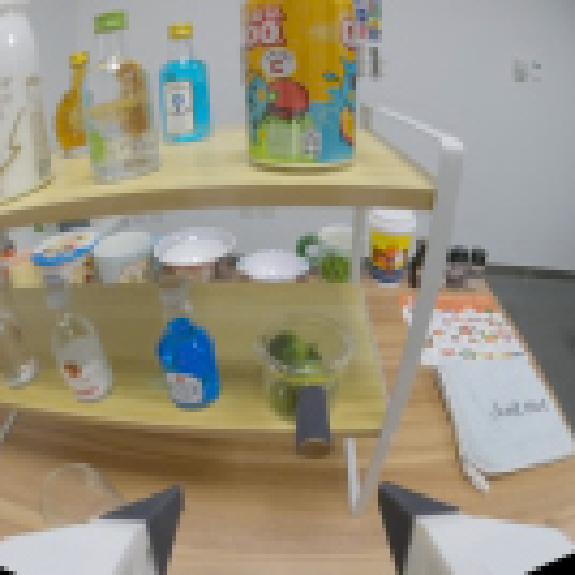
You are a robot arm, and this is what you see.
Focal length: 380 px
> From where this photo was taken, how far away is the surface at (126, 118) in meters? Roughly is fine.
0.16 m
> Is it the case that the surface at (452, 83) is closer to the camera than the surface at (105, 190)?
no
> Give me the depth of the surface at (306, 203). I need it in meters. Roughly is fine.
0.16 m
> Estimate the true distance between the surface at (452, 83) and the surface at (105, 190). I need it in meters. Roughly is fine.
2.07 m
> From the camera's point of view, which is nearer: the surface at (152, 10) or the surface at (341, 529)?
the surface at (341, 529)
